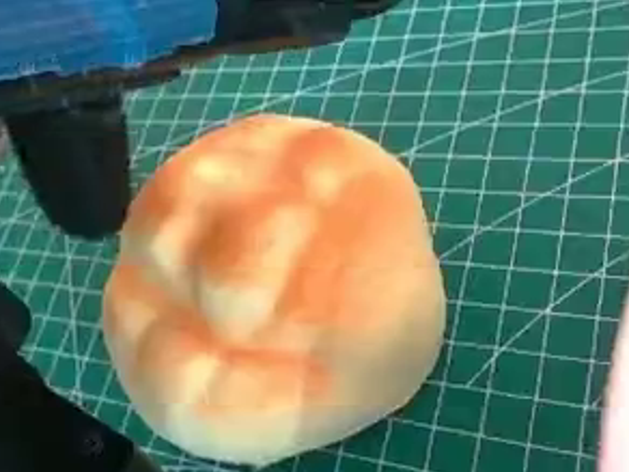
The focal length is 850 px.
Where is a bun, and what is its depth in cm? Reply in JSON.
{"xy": [272, 287], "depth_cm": 16.5}
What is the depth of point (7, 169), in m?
0.287
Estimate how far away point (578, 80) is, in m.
0.207
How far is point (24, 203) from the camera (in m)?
0.273
